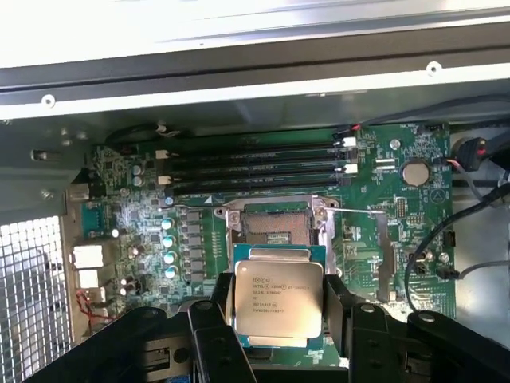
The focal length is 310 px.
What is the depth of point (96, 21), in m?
0.111
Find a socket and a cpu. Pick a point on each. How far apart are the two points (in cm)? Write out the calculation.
Socket: at (275, 226), depth ≈ 26.1 cm
Cpu: at (278, 298), depth ≈ 13.9 cm
Difference across the image ≈ 2.1 cm
Depth difference = 26.1 - 13.9 = 12.2 cm
Total distance = sqrt(difference across the image^2 + depth difference^2) = sqrt(2.1^2 + 12.2^2) = 12.4 cm
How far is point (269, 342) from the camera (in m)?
0.139
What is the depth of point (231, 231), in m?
0.265
